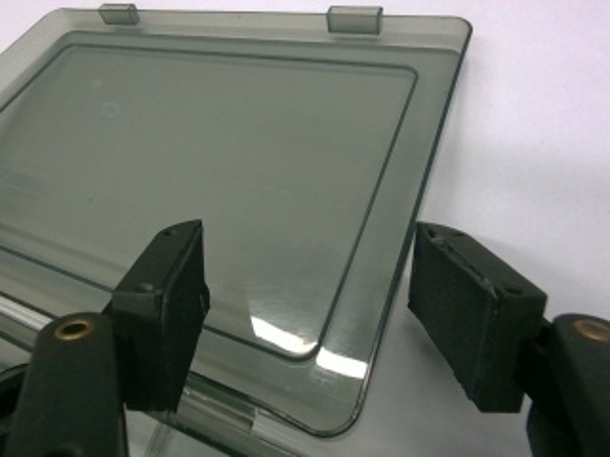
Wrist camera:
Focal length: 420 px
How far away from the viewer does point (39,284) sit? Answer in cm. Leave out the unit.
14.3
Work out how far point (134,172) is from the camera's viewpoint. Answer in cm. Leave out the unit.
15.8
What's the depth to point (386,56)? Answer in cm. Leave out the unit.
15.5
